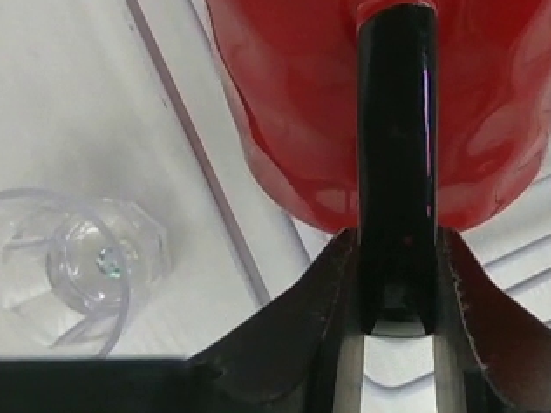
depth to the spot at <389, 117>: 4.4 inches
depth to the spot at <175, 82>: 11.3 inches
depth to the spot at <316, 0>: 4.5 inches
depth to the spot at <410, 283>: 4.6 inches
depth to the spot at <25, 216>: 11.6 inches
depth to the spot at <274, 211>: 11.2 inches
